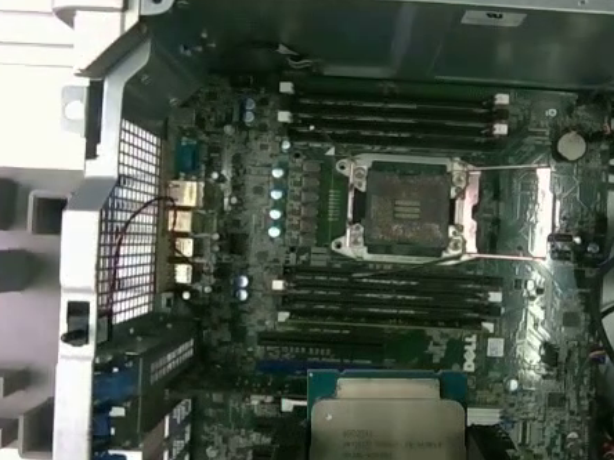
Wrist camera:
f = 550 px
Q: From this vantage point, how far off is the open cpu socket seen at 405,207? No need to be exact.
A: 0.38 m
Q: depth from camera for the spot at 566,7
No need to be exact.
A: 0.23 m
Q: how far past the spot at 444,448 is the spot at 179,159, depth-wise
No need to be exact.
A: 0.25 m
Q: What depth would a depth sensor at the camera report for the spot at 430,62? No need to be exact.
A: 0.35 m
Q: How far does the camera sit from the spot at 369,205? No need to be exact.
A: 0.39 m
Q: Where along the depth axis is the spot at 268,363, counting from the camera? No need to be exact.
A: 0.39 m
Q: From the camera, how far is the spot at 202,375? No need to be exact.
A: 0.37 m
